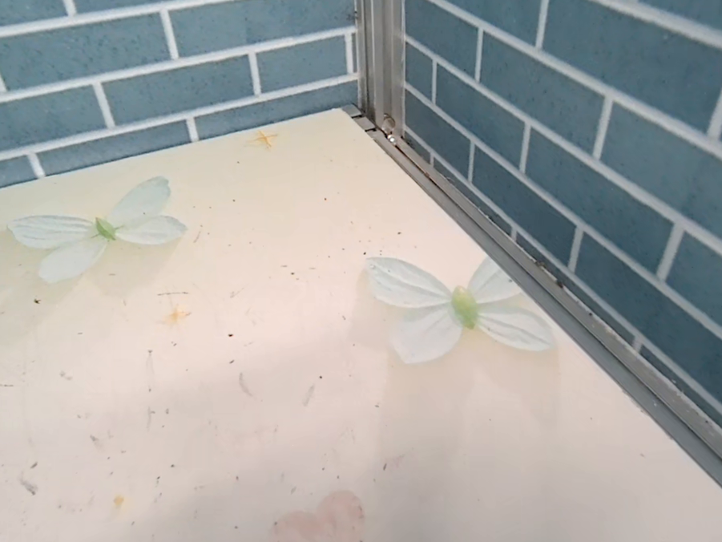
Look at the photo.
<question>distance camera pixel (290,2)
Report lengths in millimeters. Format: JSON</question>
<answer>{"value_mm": 466}</answer>
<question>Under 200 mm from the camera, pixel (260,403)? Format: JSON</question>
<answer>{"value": false}</answer>
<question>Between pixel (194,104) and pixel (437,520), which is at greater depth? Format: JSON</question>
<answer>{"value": "pixel (194,104)"}</answer>
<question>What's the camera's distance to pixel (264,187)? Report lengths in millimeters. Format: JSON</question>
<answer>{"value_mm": 403}</answer>
